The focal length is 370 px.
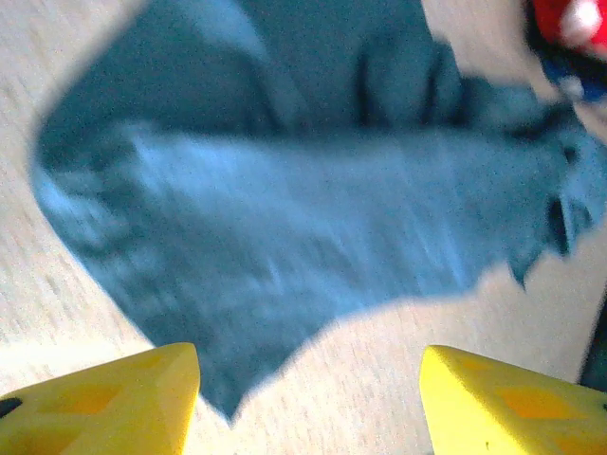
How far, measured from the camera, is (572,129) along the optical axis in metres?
0.273

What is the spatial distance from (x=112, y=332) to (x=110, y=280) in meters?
0.030

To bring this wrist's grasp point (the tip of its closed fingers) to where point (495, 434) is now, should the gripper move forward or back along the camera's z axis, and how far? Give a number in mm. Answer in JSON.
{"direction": "back", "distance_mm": 35}

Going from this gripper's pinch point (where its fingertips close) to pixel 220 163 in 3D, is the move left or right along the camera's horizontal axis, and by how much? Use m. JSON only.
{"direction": "left", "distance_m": 0.043}

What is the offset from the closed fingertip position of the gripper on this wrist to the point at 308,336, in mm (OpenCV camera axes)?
(3, 46, 175)

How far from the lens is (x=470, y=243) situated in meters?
0.247

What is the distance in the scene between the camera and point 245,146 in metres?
0.181

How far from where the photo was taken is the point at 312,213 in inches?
8.57

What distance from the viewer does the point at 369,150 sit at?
0.673 feet

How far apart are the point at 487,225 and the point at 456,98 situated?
8.8cm

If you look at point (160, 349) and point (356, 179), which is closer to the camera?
point (160, 349)

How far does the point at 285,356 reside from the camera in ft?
0.852

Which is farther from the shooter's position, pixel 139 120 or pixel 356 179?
pixel 356 179

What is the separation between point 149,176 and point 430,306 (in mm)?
267

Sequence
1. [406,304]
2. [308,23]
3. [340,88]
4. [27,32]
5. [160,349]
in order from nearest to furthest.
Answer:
1. [160,349]
2. [27,32]
3. [308,23]
4. [340,88]
5. [406,304]

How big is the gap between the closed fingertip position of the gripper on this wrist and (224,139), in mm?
120

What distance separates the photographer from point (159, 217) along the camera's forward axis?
19.4 centimetres

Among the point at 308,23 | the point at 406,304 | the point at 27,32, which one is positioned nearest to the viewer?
the point at 27,32

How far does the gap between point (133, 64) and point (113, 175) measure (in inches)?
2.11

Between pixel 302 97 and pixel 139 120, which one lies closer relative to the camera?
pixel 139 120

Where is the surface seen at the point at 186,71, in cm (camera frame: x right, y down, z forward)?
(-5.9, -7.9, 18.6)

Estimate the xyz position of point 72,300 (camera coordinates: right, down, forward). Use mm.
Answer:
(-115, 37, 183)

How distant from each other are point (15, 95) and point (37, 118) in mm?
11

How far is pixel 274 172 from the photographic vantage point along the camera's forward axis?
0.638 ft

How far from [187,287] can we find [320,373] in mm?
133

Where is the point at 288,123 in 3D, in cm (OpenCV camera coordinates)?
(-0.9, -6.2, 22.0)

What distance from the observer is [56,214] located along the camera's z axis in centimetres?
17.0
